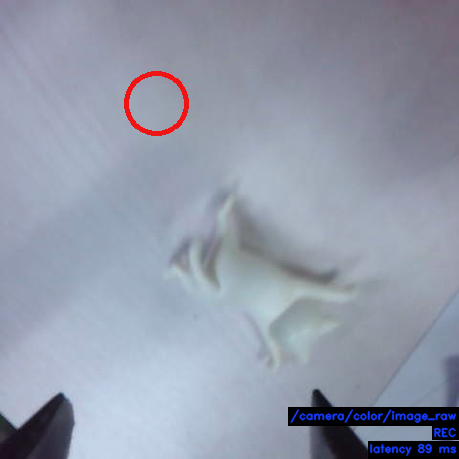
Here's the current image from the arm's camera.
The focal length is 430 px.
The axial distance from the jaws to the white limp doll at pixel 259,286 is 6 cm.
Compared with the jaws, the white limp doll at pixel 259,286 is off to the right.
